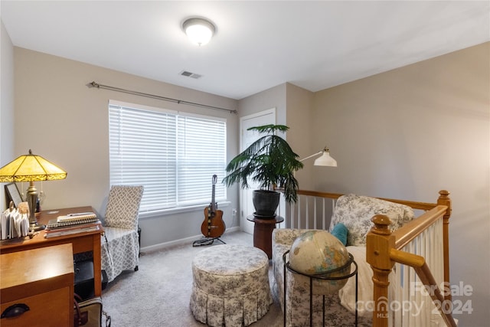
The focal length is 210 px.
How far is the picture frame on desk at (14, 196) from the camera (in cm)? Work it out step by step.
Edge pixels: (8, 183), (16, 207)
Physical size ~ 23.1 cm
Apparent size = sqrt((16 - 8)**2 + (207 - 183)**2) = 25 px
Distance = focal length * physical size / apparent size = 210 * 23.1 / 25 = 194.0 cm
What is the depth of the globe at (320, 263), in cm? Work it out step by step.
Edge pixels: (319, 229), (319, 293)
Physical size ~ 28.1 cm
Apparent size = 293 - 229 = 64 px
Distance = focal length * physical size / apparent size = 210 * 28.1 / 64 = 92.2 cm
